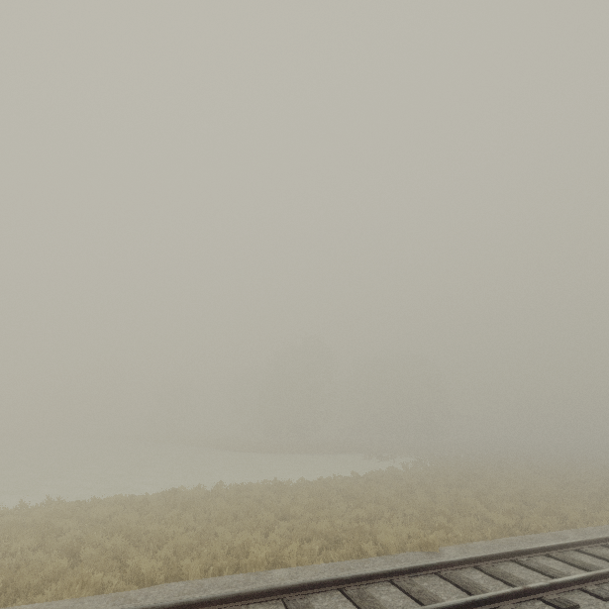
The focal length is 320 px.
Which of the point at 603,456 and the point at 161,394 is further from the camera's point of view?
the point at 161,394

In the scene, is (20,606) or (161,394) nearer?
(20,606)

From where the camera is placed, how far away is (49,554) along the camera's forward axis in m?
8.97

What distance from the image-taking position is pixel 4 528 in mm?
10555

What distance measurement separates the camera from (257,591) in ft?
19.7

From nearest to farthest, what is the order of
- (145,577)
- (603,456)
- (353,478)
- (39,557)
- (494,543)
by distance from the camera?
1. (145,577)
2. (39,557)
3. (494,543)
4. (353,478)
5. (603,456)

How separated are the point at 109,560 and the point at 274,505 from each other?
677cm

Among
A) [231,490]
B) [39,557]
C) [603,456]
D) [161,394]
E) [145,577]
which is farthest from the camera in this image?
[161,394]

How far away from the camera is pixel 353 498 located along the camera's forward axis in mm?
16301

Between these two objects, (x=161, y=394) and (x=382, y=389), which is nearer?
(x=382, y=389)

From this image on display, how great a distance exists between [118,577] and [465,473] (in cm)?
2455
